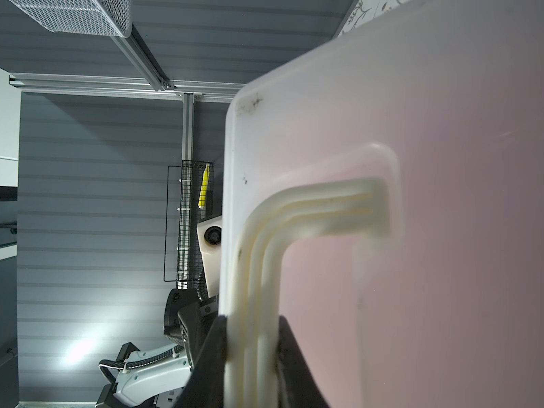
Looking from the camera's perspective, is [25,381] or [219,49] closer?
[219,49]

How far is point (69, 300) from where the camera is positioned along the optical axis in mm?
717

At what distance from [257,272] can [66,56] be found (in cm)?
83.0

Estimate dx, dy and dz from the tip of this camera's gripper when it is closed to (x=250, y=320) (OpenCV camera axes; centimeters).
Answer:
(0.2, -1.2, -1.8)

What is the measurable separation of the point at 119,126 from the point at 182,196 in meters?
0.30

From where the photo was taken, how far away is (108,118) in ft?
2.32

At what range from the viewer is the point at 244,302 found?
0.08m

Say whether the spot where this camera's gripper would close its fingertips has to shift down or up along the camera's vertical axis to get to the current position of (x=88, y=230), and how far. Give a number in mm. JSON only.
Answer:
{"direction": "down", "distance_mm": 34}

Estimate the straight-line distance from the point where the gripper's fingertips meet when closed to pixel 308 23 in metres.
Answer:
0.56

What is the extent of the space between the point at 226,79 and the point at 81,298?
83.0 cm

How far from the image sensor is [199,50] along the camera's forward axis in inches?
21.78

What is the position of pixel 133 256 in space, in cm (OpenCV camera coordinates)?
(-47.0, 16.6, 73.8)

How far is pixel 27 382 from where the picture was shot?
0.71 meters

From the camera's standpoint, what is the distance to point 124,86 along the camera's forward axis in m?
0.69

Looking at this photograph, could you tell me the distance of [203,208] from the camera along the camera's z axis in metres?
0.62

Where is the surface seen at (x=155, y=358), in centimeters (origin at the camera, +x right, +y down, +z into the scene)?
(-19.1, 23.5, 36.3)

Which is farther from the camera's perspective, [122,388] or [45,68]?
[45,68]

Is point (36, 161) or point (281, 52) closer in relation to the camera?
point (281, 52)

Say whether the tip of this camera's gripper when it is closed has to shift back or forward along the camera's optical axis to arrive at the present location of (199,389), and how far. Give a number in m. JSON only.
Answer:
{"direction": "back", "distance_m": 0.035}

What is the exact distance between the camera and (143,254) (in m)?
0.74

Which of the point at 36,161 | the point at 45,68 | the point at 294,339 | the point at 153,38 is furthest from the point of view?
the point at 36,161

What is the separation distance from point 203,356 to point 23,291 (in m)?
1.05

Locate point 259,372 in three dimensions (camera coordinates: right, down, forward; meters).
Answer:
(-0.004, 0.051, 0.075)

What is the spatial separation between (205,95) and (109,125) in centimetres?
32.9

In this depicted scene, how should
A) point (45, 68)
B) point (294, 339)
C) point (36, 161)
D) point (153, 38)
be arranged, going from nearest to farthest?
point (294, 339) < point (153, 38) < point (45, 68) < point (36, 161)

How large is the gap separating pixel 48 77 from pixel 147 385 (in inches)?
34.12

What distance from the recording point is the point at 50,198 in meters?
0.70
